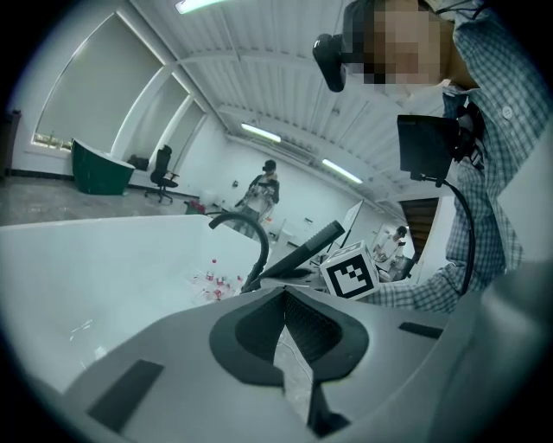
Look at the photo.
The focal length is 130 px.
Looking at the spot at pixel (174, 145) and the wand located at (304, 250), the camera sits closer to the wand located at (304, 250).
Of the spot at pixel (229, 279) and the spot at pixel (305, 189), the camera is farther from the spot at pixel (305, 189).
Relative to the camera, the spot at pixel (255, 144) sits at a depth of 4.03 m.
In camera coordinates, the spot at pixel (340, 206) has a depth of 4.42 m.
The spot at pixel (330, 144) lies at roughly 2.81 m from the camera.
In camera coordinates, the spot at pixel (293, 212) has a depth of 4.50 m.
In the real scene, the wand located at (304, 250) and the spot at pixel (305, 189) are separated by 4.41 m, point to point.
